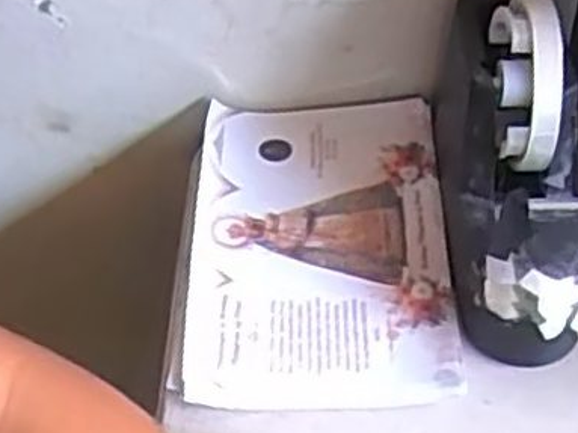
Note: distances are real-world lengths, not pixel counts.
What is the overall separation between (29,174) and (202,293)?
0.22m

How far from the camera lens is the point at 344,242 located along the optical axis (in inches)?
21.82

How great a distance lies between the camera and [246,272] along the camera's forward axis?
0.54 meters

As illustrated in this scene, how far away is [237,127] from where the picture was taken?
621 mm

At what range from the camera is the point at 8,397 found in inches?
14.13

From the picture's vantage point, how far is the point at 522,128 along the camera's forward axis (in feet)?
1.57

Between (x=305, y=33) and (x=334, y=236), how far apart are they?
5.19 inches

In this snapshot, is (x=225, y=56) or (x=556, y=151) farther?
(x=225, y=56)

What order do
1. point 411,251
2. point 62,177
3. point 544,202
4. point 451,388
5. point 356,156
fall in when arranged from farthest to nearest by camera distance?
point 62,177 > point 356,156 > point 411,251 > point 451,388 > point 544,202

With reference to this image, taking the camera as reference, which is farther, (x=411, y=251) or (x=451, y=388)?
(x=411, y=251)

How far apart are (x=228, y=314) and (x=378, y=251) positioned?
0.302ft

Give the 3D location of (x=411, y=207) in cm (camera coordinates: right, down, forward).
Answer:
(7.0, -0.5, 56.7)

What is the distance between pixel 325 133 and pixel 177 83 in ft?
0.33

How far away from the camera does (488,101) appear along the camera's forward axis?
19.48 inches

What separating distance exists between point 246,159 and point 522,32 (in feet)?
0.64

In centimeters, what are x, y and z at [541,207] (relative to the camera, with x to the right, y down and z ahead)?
(11.0, -0.4, 42.9)

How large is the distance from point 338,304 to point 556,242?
13.0cm

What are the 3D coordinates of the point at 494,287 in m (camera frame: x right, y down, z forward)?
(0.097, 0.033, 0.463)

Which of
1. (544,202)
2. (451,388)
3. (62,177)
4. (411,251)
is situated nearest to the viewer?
(544,202)

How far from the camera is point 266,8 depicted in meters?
0.59

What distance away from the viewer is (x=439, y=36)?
0.60 m

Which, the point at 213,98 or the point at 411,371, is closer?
the point at 411,371

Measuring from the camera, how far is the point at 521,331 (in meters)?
0.47
